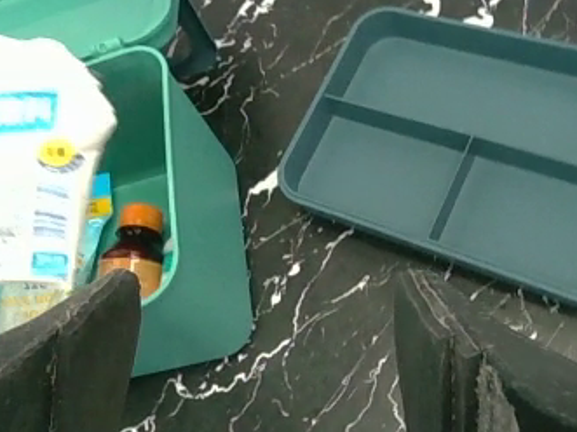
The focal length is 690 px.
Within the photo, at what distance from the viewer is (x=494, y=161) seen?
1.402 feet

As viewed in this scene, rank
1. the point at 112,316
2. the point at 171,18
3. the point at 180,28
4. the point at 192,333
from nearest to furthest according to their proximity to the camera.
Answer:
the point at 112,316 → the point at 192,333 → the point at 171,18 → the point at 180,28

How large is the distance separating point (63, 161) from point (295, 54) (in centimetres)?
26.6

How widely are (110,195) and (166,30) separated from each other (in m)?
0.136

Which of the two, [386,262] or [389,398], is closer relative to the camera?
[389,398]

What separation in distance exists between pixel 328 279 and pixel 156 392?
0.130 m

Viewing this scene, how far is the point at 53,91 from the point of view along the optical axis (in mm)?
276

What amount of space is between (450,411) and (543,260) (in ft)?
1.043

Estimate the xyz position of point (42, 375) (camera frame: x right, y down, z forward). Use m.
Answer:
(-0.032, 0.021, 0.091)

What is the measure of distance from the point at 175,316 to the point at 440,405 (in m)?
0.251

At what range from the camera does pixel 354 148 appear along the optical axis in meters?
0.461

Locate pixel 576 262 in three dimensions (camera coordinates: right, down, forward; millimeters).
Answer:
(164, 26, 388)

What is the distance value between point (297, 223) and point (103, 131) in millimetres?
191

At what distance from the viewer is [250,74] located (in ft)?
1.697

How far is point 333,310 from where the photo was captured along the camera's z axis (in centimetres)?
42.1

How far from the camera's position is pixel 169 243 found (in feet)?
1.475

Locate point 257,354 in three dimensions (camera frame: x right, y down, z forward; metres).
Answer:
(-0.019, 0.085, 0.424)

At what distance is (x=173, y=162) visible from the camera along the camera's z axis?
34.8 centimetres

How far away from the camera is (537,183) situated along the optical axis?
414mm

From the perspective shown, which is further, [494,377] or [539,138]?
[539,138]

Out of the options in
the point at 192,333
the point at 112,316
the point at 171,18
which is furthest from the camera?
the point at 171,18

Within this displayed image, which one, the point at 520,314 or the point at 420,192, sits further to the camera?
the point at 420,192

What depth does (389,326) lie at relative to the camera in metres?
0.407
